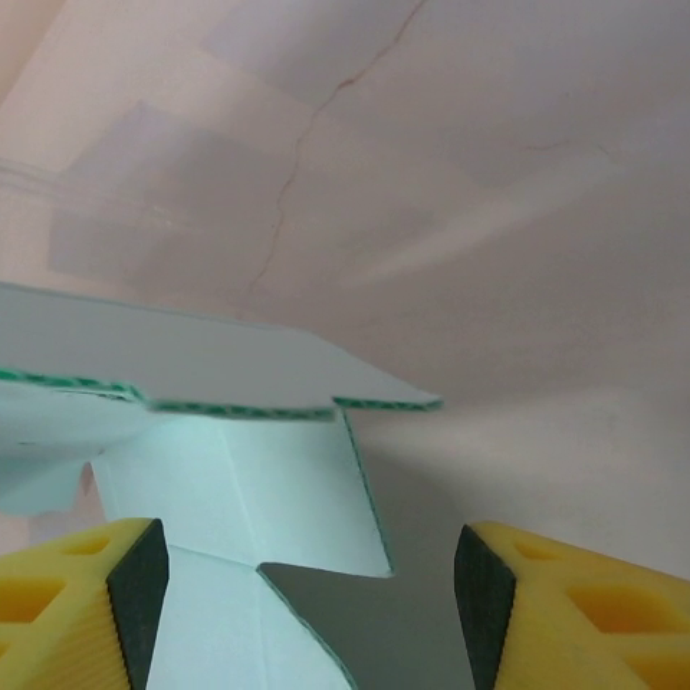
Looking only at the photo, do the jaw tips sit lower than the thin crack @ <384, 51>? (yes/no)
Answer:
Yes.
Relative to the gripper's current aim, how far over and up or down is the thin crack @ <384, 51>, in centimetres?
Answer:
Correction is 2.3 cm right and 7.5 cm up.
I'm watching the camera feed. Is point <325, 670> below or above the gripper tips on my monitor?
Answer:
In the photo, point <325, 670> is below the gripper tips.
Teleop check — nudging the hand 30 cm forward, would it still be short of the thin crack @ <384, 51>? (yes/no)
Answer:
no
